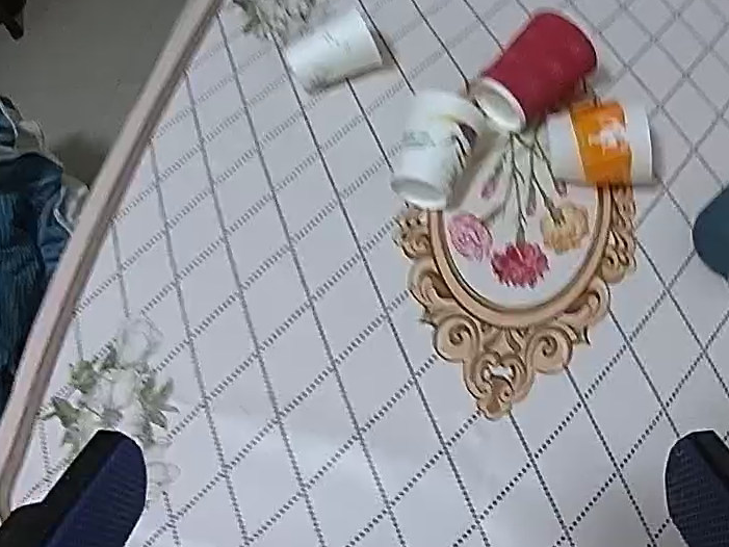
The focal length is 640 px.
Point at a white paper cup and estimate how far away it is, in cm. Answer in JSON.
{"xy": [333, 49], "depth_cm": 64.3}
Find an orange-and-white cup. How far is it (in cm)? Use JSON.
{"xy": [601, 142], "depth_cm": 50.7}
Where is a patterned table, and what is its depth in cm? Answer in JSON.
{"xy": [294, 374], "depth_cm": 50.8}
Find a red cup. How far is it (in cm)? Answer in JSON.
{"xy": [539, 64], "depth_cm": 57.2}
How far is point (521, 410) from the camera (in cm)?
47.0
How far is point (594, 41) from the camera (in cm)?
65.5
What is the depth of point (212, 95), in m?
0.682
